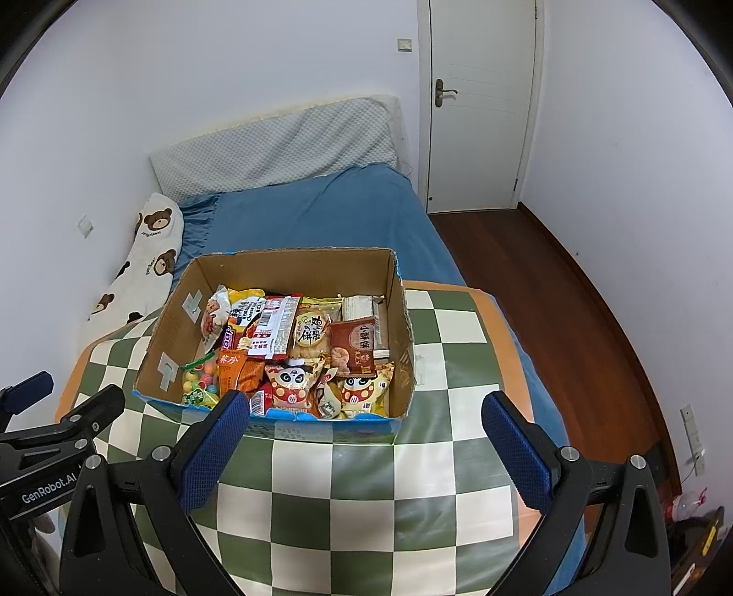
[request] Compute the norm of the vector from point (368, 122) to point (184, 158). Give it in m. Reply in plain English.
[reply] roughly 1.1 m
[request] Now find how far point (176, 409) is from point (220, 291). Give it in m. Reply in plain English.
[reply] About 0.2 m.
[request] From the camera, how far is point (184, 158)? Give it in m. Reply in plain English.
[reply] Close to 1.3 m.
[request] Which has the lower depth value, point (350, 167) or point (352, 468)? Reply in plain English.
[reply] It's point (352, 468).
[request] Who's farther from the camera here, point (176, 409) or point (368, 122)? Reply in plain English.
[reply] Point (368, 122), I'd say.
